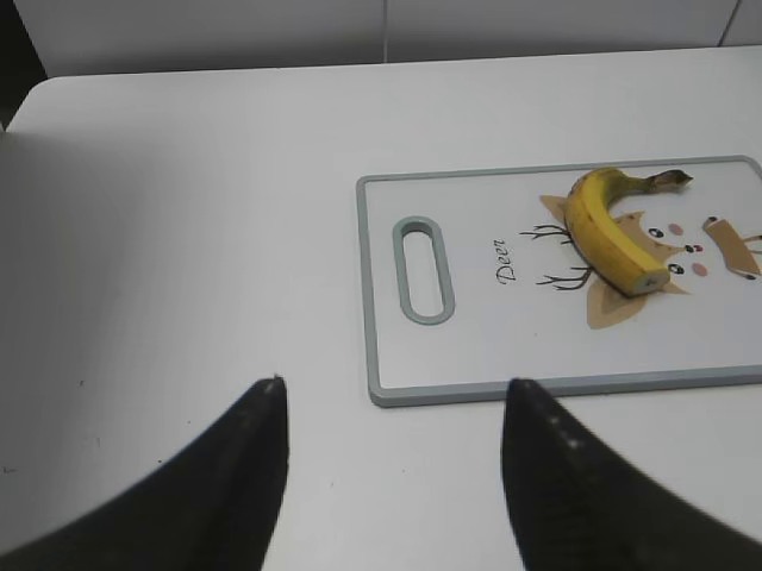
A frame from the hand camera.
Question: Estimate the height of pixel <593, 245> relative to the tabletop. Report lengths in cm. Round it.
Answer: 3

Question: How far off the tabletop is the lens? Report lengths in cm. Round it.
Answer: 35

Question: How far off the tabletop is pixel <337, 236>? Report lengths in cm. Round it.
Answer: 0

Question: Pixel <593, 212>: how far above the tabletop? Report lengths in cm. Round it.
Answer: 4

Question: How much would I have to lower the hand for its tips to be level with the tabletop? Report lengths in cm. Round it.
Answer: 24

